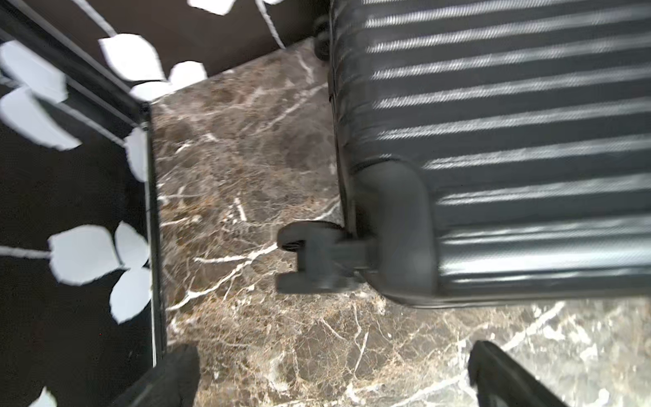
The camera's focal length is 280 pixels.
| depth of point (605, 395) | 29 centimeters |
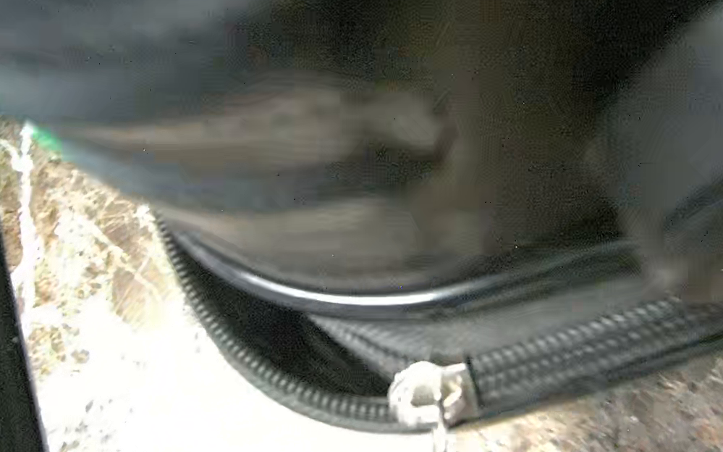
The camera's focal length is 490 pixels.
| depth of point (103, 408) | 22 centimeters |
